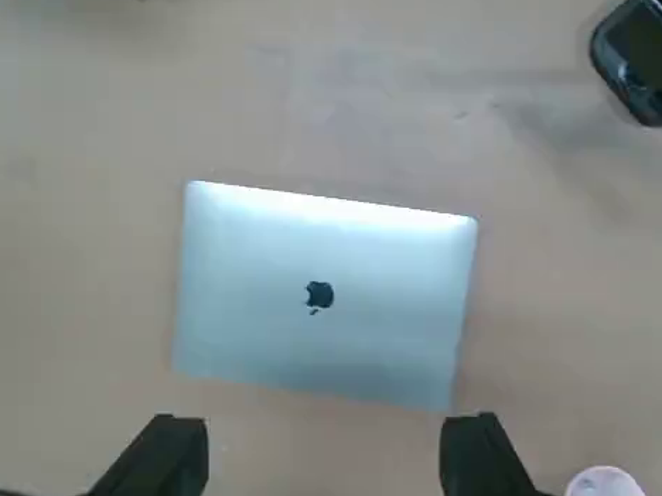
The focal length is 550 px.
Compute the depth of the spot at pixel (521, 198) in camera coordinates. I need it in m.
It's roughly 0.55m from the lens.
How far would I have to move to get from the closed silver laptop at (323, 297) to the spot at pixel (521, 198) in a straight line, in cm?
My estimate is 23cm.
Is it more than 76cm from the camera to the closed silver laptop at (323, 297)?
No.
